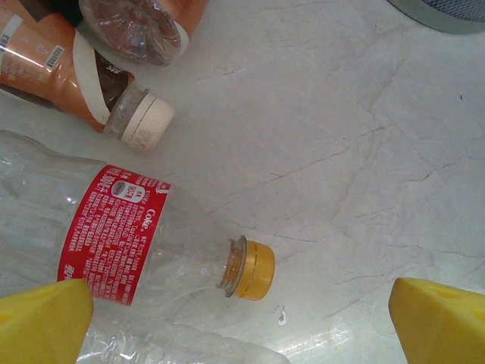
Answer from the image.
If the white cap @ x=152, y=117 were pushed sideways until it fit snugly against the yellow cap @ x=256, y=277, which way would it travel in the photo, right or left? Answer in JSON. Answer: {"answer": "right"}
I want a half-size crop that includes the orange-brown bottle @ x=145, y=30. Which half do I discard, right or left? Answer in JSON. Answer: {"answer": "right"}
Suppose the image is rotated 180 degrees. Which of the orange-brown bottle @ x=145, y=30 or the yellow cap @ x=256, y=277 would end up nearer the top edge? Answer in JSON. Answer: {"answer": "the yellow cap"}
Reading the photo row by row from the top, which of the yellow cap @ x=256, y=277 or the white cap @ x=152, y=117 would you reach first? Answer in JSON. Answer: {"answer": "the white cap"}
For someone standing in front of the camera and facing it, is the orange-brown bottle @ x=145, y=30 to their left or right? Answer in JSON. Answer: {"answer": "right"}
